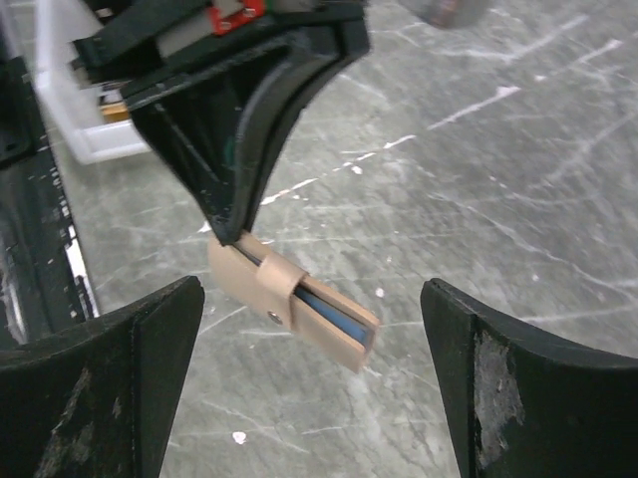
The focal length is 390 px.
How far across, left or right, is the card holder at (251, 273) from the jaws?
=> 3.6 centimetres left
Going 6.7 centimetres along the direction the fingers point: short of the card holder still?
=> no
